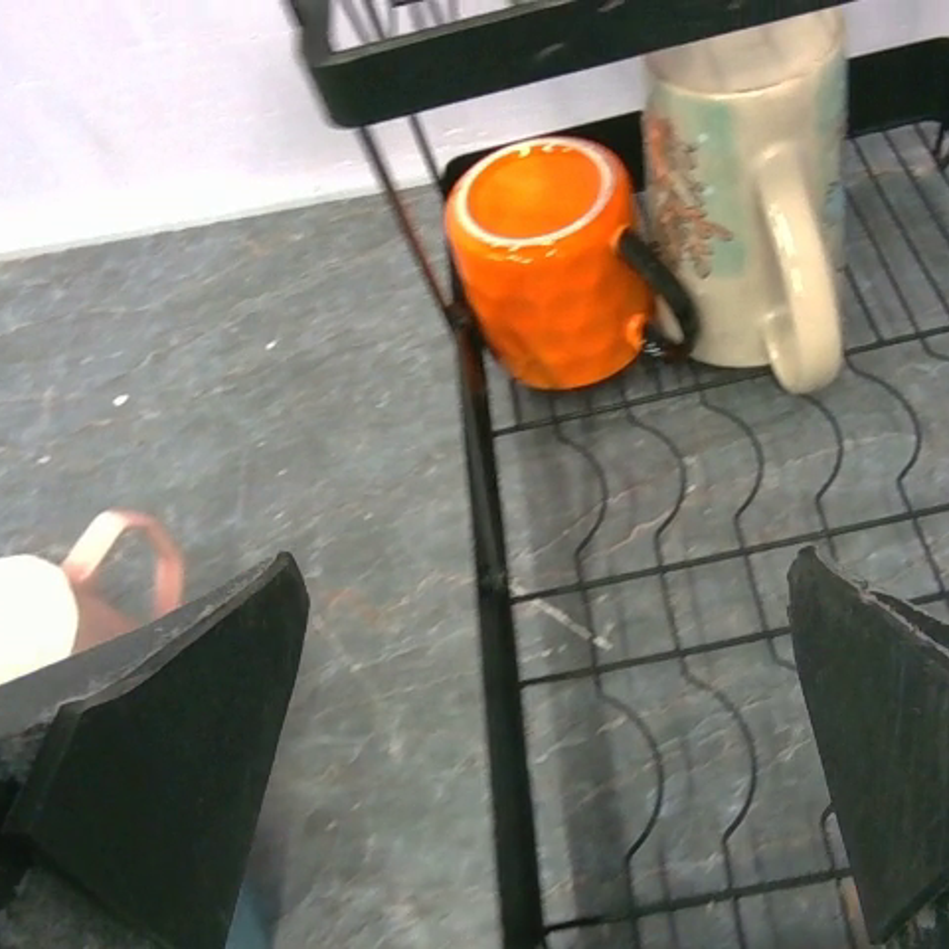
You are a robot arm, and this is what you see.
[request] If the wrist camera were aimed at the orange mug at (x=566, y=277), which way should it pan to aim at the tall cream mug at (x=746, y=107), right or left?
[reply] Right.
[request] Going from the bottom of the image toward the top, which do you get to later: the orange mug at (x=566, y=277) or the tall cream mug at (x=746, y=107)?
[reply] The tall cream mug.
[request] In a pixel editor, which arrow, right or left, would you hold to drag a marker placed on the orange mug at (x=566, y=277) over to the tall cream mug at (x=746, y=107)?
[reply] Right.
